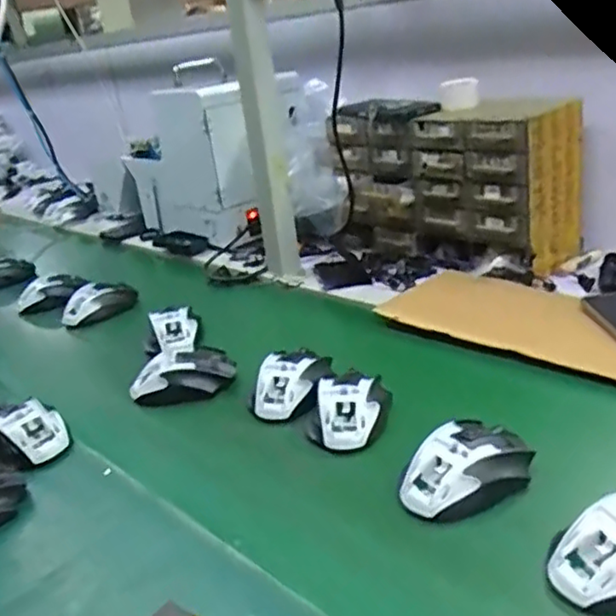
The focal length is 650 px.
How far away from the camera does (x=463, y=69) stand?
3.189 ft

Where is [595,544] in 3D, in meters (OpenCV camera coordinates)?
(0.187, 0.154, 0.428)

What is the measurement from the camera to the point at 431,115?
2.953 ft

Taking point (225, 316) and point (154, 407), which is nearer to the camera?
point (154, 407)

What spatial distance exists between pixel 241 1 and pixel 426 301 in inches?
18.39

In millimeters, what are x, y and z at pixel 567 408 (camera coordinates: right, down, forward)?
(251, 97, 633)

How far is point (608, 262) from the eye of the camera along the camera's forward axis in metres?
0.864

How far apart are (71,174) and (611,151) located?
4.648ft

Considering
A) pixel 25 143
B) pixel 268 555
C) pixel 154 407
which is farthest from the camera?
pixel 25 143

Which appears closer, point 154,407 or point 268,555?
point 268,555

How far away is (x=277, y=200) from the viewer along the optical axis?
0.964m

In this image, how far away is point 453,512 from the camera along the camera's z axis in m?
0.496

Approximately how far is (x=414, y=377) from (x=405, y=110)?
0.403m

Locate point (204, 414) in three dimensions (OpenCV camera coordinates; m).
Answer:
(-0.113, 0.117, 0.719)

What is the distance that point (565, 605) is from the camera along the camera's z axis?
422 millimetres

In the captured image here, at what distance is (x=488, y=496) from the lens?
0.502 meters

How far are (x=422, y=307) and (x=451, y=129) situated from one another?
9.26 inches

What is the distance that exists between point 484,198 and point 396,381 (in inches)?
11.56

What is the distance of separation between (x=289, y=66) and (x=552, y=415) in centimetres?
71.1

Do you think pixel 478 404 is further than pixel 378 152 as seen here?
No

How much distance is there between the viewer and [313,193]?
105.2 cm

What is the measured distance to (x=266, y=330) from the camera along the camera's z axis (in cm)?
98.0

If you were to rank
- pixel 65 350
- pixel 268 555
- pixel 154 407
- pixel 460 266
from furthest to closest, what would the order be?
pixel 65 350 → pixel 460 266 → pixel 154 407 → pixel 268 555
